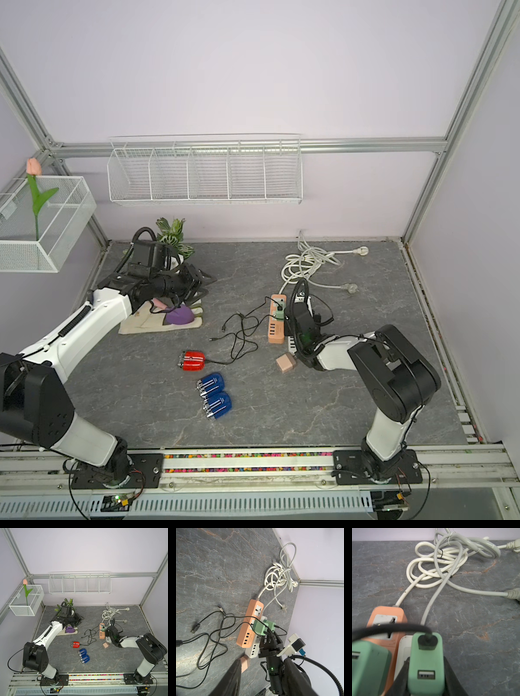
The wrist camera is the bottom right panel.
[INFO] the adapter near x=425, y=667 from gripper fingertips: 0.031 metres
